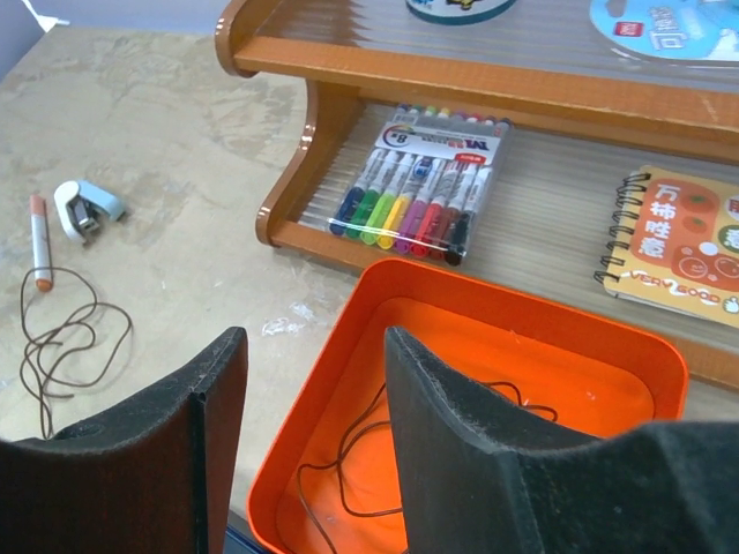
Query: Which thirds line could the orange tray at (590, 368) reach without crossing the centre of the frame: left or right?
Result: Right
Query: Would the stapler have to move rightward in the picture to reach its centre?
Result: Yes
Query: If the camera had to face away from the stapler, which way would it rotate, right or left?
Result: Right
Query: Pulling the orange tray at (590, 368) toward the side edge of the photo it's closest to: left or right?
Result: Right
